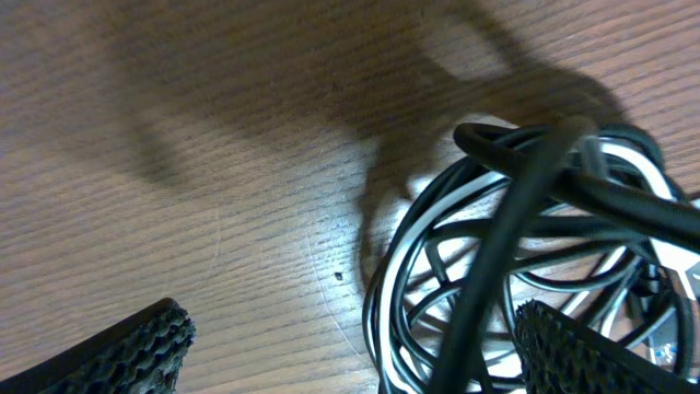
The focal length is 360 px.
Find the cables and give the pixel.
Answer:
(514,208)

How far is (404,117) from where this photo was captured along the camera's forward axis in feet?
0.39

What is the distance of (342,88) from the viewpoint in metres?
0.11

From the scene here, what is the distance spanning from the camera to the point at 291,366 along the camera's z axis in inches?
6.22

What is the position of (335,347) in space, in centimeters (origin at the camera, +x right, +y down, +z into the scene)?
(-0.8, 6.6, 15.5)

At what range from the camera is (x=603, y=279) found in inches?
5.36

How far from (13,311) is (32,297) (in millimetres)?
11

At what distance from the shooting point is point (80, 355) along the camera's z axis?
0.07 meters

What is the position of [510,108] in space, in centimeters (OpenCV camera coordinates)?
(5.2, -2.9, 11.8)

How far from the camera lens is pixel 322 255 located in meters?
0.14

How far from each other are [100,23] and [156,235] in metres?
0.07

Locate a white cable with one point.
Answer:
(438, 208)

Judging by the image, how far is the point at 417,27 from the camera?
0.11 metres

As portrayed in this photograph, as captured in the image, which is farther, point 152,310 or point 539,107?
point 539,107

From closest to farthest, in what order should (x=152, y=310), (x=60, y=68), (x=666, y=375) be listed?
(x=666, y=375)
(x=152, y=310)
(x=60, y=68)

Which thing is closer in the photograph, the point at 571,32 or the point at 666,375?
the point at 666,375

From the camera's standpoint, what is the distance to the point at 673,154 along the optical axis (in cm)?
12.6

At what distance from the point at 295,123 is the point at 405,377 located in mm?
100
